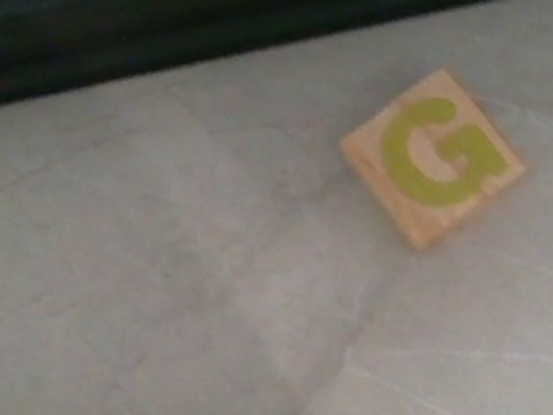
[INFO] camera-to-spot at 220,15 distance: 203 millimeters.
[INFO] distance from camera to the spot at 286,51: 210 millimeters.
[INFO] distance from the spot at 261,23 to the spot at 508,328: 94 millimeters.
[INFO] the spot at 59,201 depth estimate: 212 millimeters.
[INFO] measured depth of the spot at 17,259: 210 millimeters.
